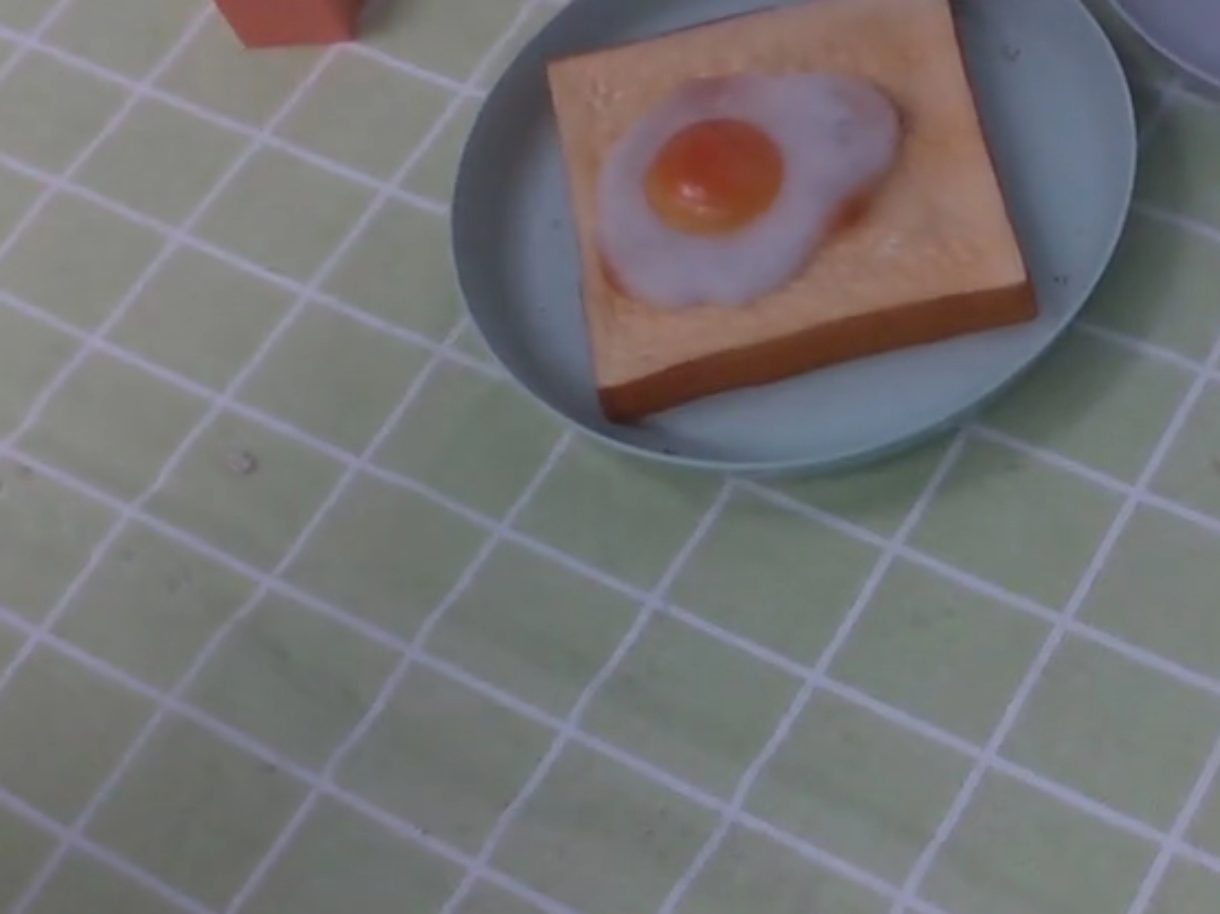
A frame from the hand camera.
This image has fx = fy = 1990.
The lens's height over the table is 0.430 m.
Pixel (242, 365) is 0.000 m above the table.
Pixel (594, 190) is 0.018 m above the table.
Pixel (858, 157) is 0.024 m above the table.
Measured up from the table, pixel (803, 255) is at 0.020 m.
